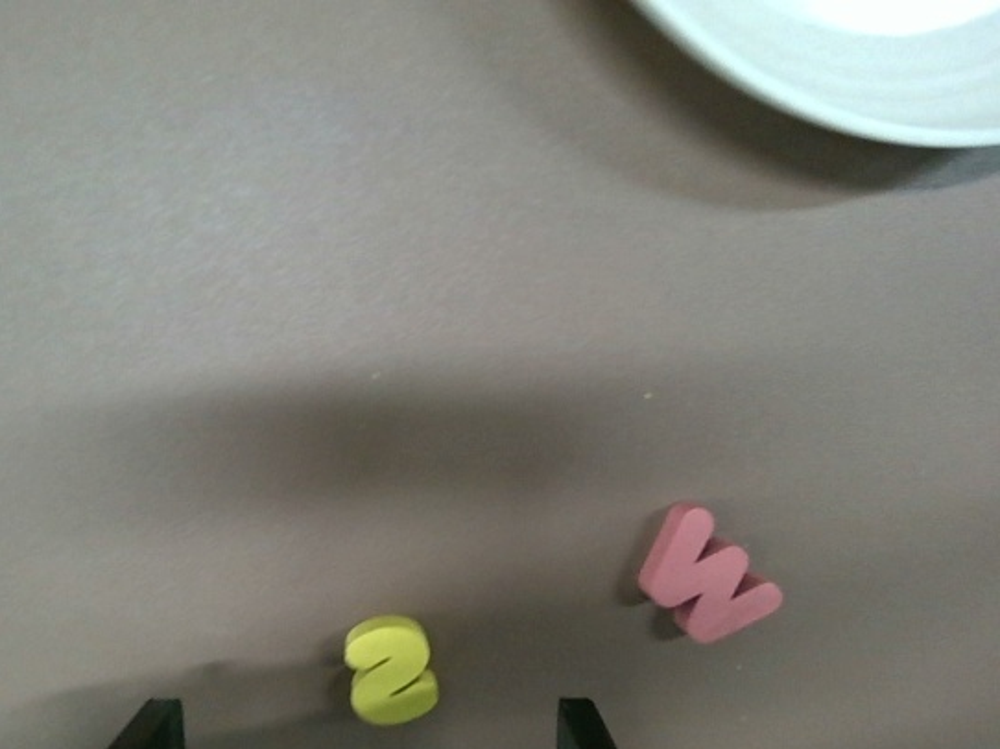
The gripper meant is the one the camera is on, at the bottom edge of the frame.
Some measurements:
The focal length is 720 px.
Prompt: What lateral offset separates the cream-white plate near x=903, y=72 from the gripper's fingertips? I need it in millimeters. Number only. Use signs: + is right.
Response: 116

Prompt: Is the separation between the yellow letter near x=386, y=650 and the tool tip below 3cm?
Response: Yes.

